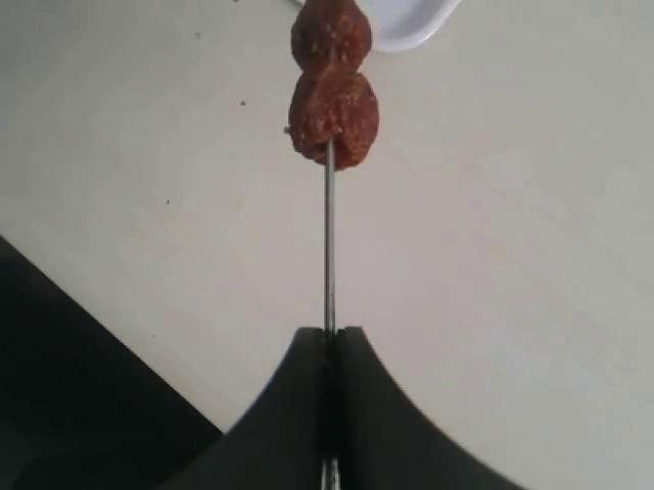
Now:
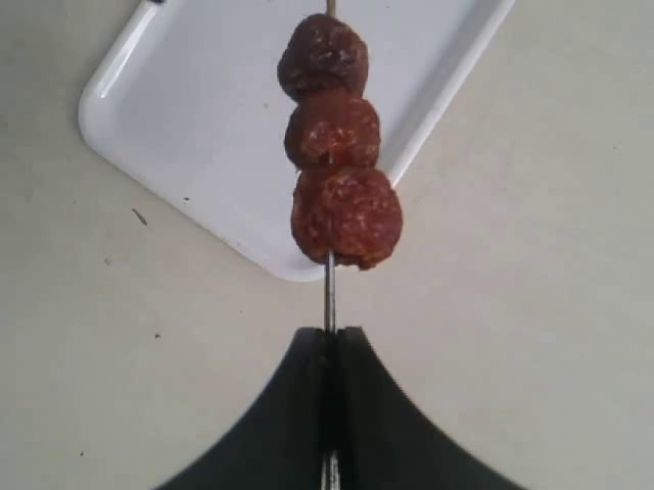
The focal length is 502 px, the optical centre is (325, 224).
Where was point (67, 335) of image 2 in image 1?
[158, 98]
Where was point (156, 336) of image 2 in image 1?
[243, 101]
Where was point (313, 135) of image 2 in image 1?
moved
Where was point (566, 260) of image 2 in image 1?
[640, 42]
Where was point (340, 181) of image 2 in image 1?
moved
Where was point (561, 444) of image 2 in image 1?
[610, 200]
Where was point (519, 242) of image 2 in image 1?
[599, 24]
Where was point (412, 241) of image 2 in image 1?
[497, 21]
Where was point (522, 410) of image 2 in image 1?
[579, 171]
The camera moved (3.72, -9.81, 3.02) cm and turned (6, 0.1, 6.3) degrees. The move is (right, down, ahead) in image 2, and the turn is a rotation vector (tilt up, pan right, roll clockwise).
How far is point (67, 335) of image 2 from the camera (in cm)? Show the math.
Match in image 1: (158, 98)
Lens distortion: small
With the camera's turn undone = (158, 98) rotated by (-6, -0.1, -6.3) degrees = (150, 171)
Disparity in y = 171 - 335 = -164 px
Pixels from centre = 171 - 224 = -53 px
Depth = (focal length × move down - pixels from centre × move ahead) / disparity = (502 × (-9.81) - (-53) × 3.02) / (-164) = (-4924.62 - (-160.06)) / (-164) = -4764.56 / (-164) = 29.1 cm
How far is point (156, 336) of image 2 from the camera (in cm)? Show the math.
Match in image 1: (243, 101)
Lens distortion: small
With the camera's turn undone = (243, 101) rotated by (-6, -0.1, -6.3) degrees = (234, 165)
Disparity in y = 165 - 336 = -171 px
Pixels from centre = 165 - 224 = -59 px
Depth = (focal length × move down - pixels from centre × move ahead) / disparity = (502 × (-9.81) - (-59) × 3.02) / (-171) = (-4924.62 - (-178.18)) / (-171) = -4746.44 / (-171) = 27.8 cm
